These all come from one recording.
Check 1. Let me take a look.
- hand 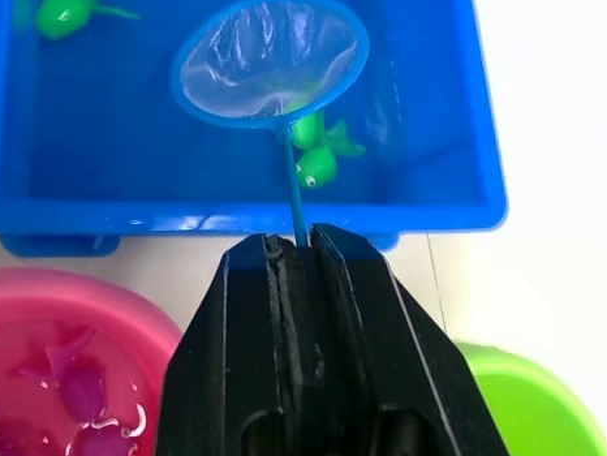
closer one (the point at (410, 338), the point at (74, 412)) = point at (410, 338)
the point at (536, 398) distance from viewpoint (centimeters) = 19.7
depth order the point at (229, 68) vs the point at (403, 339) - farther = point at (229, 68)
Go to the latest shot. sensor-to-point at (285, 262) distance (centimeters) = 7.9
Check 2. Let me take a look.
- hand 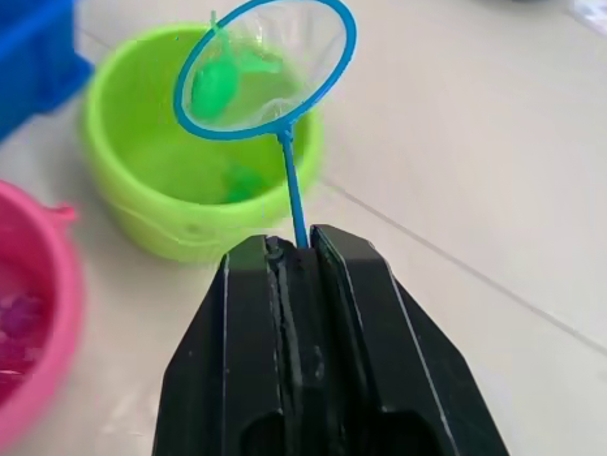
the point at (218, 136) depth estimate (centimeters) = 17.4
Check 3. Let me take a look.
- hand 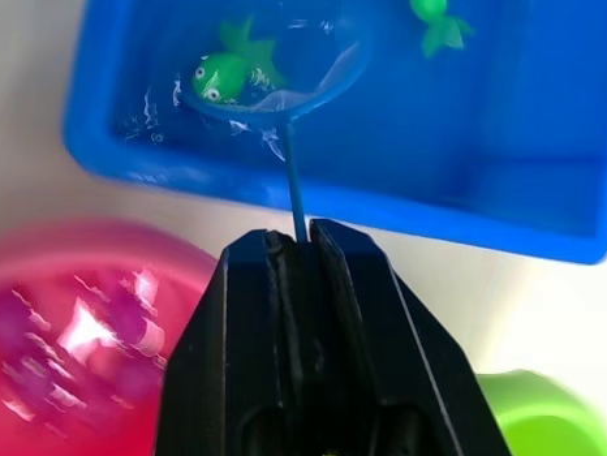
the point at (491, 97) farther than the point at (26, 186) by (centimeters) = 5.0
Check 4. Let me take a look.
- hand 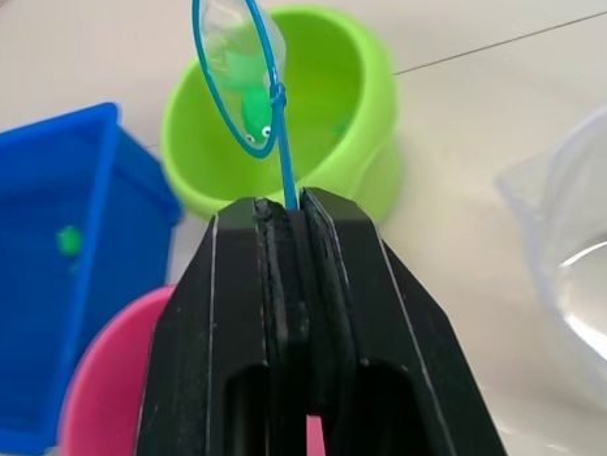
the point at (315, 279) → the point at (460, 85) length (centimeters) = 26.9
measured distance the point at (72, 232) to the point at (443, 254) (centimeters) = 25.9
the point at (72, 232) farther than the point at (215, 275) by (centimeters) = 29.8
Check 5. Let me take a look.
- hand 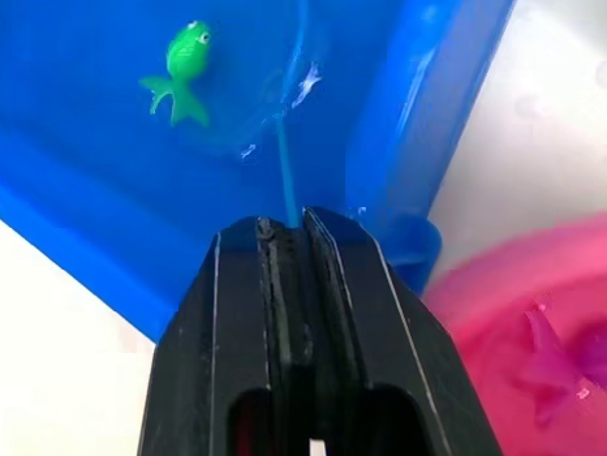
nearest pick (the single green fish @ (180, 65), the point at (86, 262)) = point at (86, 262)
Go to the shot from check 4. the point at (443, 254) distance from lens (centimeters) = 27.3
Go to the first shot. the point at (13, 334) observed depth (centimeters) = 18.9
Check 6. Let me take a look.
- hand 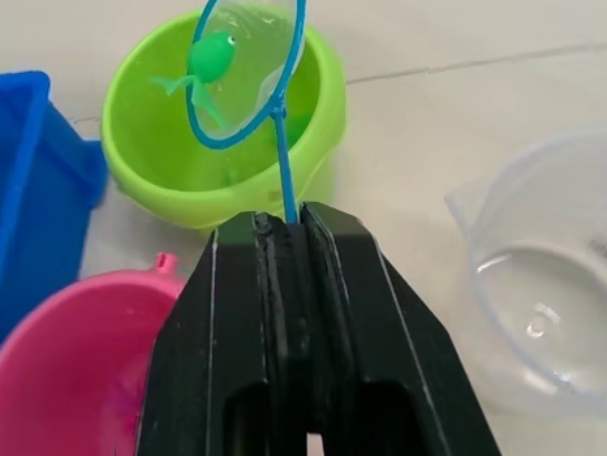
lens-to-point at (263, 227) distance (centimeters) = 7.9
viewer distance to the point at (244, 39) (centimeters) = 19.8
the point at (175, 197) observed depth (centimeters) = 22.6
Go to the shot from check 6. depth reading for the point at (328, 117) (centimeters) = 22.9
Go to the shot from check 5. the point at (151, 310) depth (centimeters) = 12.3
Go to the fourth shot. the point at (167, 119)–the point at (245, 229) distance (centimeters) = 20.7
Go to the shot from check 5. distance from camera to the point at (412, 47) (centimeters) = 10.1
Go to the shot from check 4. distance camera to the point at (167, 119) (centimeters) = 26.1
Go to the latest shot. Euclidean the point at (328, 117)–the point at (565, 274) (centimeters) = 14.4
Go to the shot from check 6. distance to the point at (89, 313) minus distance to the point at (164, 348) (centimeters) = 15.0
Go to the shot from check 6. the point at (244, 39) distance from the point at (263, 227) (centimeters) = 14.1
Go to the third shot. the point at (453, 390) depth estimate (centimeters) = 6.0
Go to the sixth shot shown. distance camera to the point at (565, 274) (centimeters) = 26.5
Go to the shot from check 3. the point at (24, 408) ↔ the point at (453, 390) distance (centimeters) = 17.1
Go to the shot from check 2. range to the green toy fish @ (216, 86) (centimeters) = 18.7
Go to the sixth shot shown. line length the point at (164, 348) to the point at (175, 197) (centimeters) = 17.3
